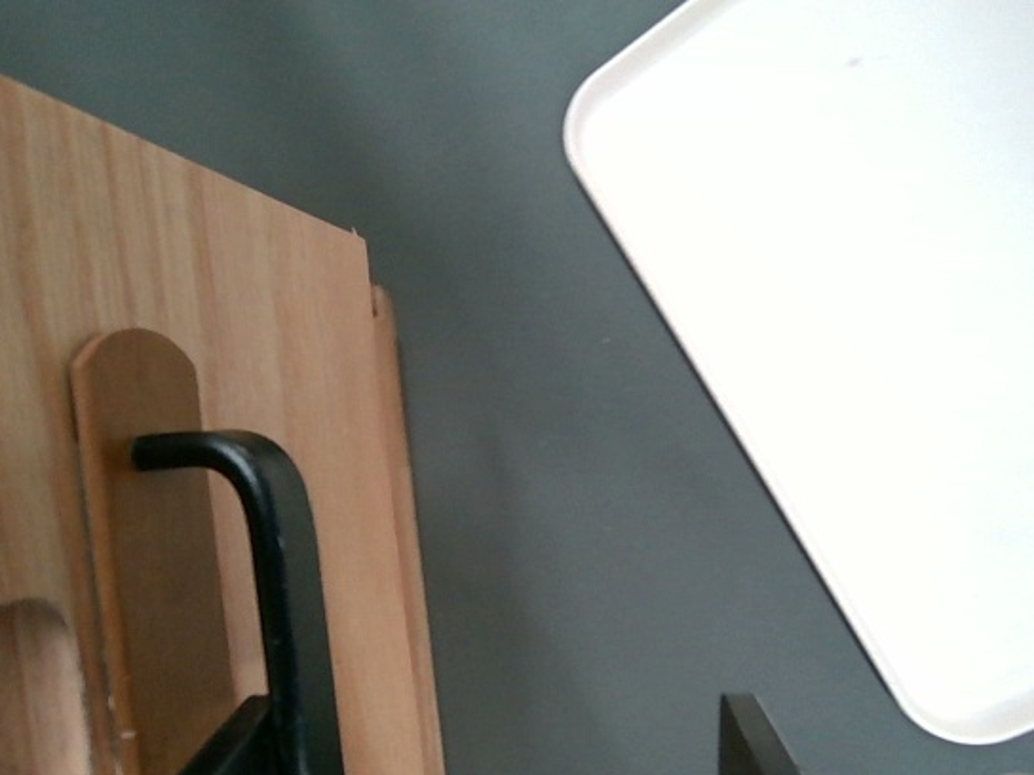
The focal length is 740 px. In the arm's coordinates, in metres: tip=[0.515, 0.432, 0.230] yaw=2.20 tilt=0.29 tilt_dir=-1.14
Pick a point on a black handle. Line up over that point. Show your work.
Black handle: at (287, 629)
Spot straight below the gripper: (657, 520)
Gap right in the image ≈ -0.030 m
Gap up in the image ≈ 0.024 m (as if seen from straight overhead; perspective puts the point's pixel below the landing spot)
Image right, in the arm's axes = (cos(yaw), sin(yaw)) = (cos(2.20), sin(2.20)) = (-0.589, 0.808)
Image up, in the arm's axes = (-sin(yaw), cos(yaw)) = (-0.808, -0.589)
Move = gap right · image right + gap up · image up = -0.030 · (-0.589, 0.808) + 0.024 · (-0.808, -0.589) = (-0.002, -0.038) m
Target = tip + move = (0.515, 0.432) + (-0.002, -0.038) = (0.513, 0.394) m
Length of the move = √((-0.002)² + (-0.038)²) = 0.038 m
Lined up to begin with (within 0.02 m)? 0.038 ≥ 0.02, so no
